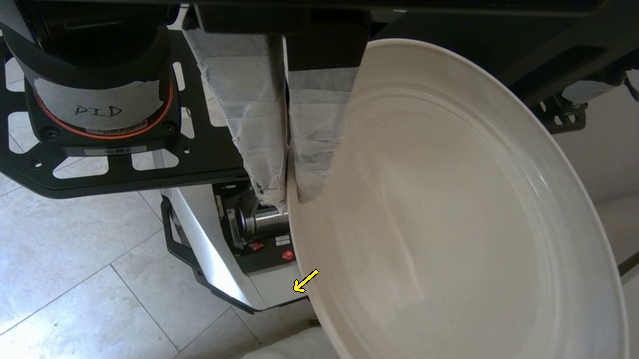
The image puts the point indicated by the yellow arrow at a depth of 34.2 inches.
